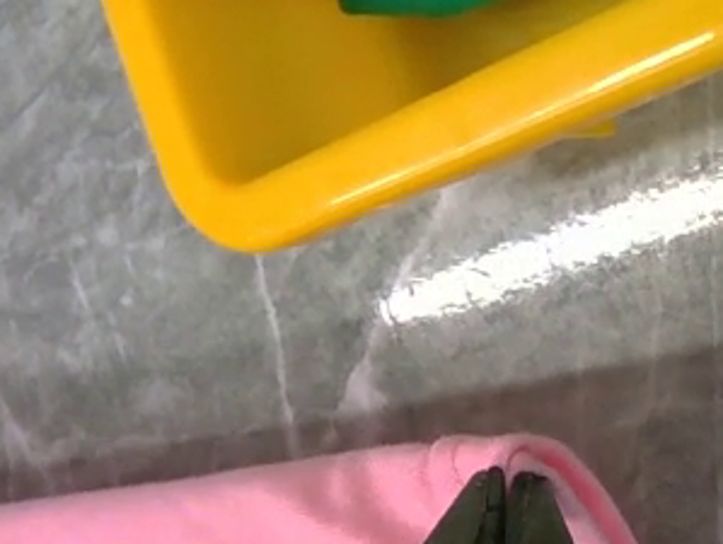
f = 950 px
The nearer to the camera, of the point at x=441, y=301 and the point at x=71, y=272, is the point at x=441, y=301.
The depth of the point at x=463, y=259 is 22 cm.
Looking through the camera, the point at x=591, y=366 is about 20 cm away.
